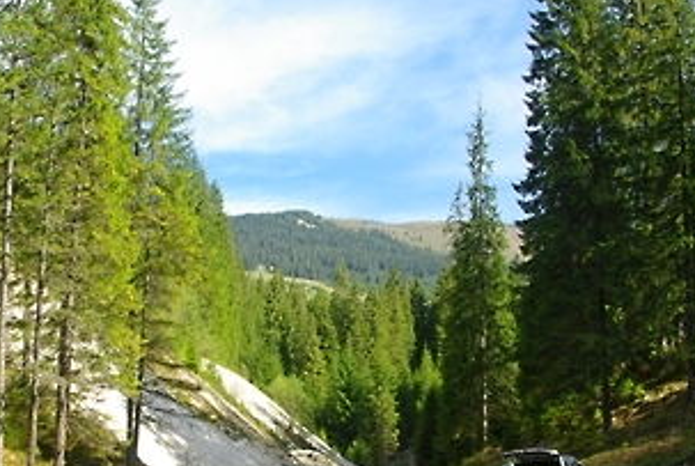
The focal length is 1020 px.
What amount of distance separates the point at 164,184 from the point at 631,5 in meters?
20.0

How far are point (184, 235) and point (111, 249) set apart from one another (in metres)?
8.17

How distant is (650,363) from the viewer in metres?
40.8

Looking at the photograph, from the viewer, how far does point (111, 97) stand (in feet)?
103

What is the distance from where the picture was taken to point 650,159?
39565mm

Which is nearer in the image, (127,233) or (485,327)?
(127,233)

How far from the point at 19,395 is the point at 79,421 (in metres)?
2.47

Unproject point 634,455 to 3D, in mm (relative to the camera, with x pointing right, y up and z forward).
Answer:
(9033, -7150, 33568)

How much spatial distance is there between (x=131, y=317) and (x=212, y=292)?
117 feet

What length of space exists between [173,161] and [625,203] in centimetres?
1782

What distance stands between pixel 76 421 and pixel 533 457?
46.6ft

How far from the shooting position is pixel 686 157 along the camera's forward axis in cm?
3846

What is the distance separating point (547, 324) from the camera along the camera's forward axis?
129ft

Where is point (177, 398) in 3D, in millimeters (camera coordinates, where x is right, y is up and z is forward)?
(-9343, -9098, 54885)

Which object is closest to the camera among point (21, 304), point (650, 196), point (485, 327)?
point (21, 304)

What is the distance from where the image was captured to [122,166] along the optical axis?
34.2 m

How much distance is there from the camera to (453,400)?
49188 mm

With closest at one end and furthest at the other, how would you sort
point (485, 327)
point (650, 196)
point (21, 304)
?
point (21, 304), point (650, 196), point (485, 327)

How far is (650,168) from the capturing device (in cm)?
3961

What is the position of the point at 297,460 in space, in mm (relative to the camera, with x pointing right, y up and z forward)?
(-3053, -13707, 60682)

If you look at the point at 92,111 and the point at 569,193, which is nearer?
the point at 92,111

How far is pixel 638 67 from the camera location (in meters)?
41.2

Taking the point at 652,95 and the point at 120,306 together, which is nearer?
the point at 120,306
